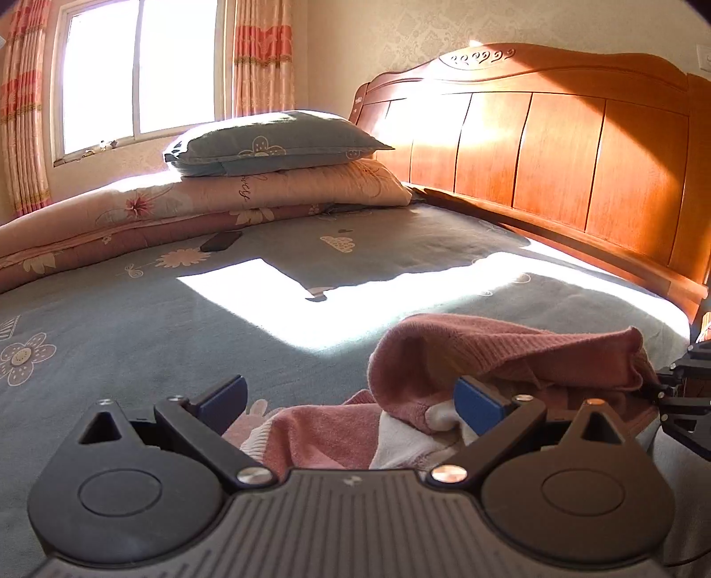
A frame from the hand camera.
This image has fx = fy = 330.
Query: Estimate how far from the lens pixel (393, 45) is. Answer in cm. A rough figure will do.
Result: 138 cm
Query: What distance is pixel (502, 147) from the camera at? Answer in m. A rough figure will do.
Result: 0.90 m
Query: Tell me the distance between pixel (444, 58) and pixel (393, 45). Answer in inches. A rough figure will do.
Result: 19 in
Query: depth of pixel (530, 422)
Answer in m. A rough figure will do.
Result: 0.08 m
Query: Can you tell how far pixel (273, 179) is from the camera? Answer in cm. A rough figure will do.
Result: 96 cm
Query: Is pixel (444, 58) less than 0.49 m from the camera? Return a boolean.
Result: false
